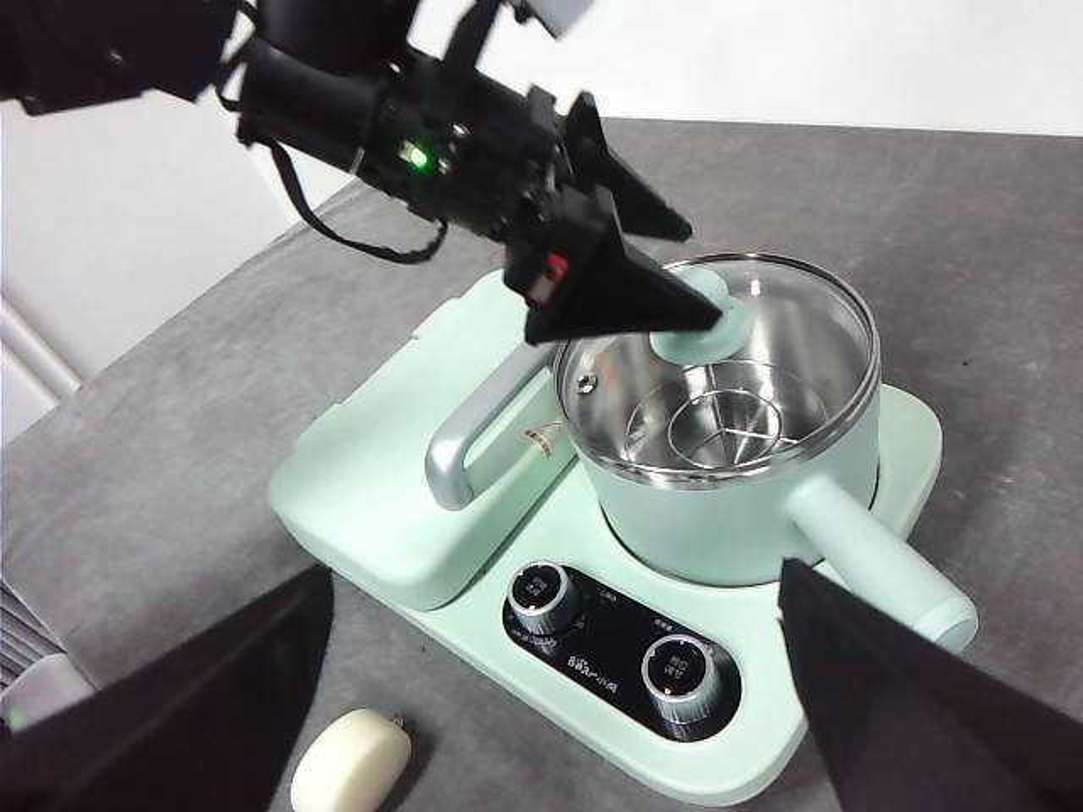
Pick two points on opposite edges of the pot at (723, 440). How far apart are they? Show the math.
Real span ≈ 13.8 cm
Opposite edges: (613, 528), (877, 435)
Apparent span = sqrt((877 - 613)^2 + (528 - 435)^2) = 280 px
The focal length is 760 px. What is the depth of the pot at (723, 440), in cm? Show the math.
Depth = focal length * real span / apparent span = 760 * 13.8 / 280 = 37.5 cm
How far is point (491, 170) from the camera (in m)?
0.29
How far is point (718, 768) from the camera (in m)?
0.33
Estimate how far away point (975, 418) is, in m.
0.48
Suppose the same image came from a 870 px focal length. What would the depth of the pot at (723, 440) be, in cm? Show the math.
Depth = focal length * real span / apparent span = 870 * 13.8 / 280 = 42.9 cm
